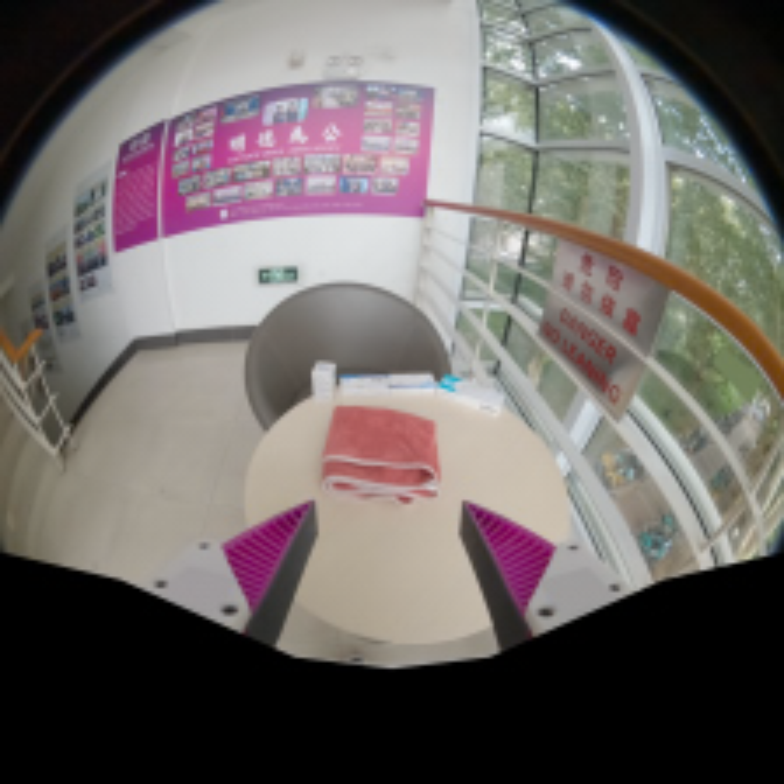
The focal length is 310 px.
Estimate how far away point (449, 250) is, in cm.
221.5
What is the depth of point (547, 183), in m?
1.918
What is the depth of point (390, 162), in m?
1.765
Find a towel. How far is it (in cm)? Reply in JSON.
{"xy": [369, 453], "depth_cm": 49.8}
